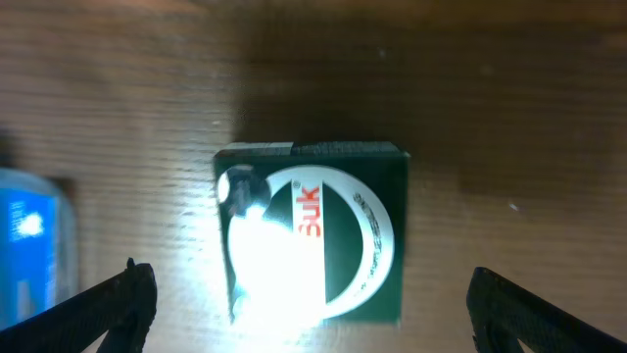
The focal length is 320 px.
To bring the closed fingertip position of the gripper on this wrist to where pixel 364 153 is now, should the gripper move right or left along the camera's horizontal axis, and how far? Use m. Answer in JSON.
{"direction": "right", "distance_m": 0.017}

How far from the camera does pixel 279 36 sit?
0.365 ft

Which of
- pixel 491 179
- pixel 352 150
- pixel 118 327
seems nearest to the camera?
pixel 118 327

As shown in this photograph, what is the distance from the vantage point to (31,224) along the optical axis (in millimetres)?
125

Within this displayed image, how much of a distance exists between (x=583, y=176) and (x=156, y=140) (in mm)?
166

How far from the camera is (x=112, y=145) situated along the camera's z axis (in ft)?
0.41

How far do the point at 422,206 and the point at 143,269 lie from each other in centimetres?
10.1

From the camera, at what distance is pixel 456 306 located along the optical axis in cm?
14.0

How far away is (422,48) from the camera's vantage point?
11.1 centimetres

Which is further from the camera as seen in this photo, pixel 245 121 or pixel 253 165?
pixel 245 121

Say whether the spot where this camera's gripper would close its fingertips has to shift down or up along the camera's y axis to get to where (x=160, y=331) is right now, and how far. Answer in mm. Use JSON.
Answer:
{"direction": "down", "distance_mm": 39}

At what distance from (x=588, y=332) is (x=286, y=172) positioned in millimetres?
77

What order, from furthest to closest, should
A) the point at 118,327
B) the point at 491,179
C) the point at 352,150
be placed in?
the point at 491,179, the point at 352,150, the point at 118,327

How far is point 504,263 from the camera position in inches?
5.26

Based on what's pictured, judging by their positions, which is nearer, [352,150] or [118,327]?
[118,327]

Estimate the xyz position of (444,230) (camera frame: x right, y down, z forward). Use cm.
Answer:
(5.5, 2.3, 13.0)

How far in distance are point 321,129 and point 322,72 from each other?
2.1 centimetres

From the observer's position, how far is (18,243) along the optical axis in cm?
12.6

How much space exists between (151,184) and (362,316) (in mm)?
96

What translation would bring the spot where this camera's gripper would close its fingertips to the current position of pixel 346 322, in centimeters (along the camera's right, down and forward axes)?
(1.3, 1.6, 1.5)

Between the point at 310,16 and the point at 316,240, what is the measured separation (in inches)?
2.99

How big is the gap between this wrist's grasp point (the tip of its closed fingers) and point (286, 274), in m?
0.01

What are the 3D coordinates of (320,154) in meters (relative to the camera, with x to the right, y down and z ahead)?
(0.003, -0.006, 0.099)

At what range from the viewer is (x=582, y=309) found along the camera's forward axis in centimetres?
13.9

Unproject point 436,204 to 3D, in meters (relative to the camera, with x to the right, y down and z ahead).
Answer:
(0.050, 0.012, 0.127)

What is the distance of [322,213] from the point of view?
0.10 metres

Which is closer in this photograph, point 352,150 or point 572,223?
point 352,150
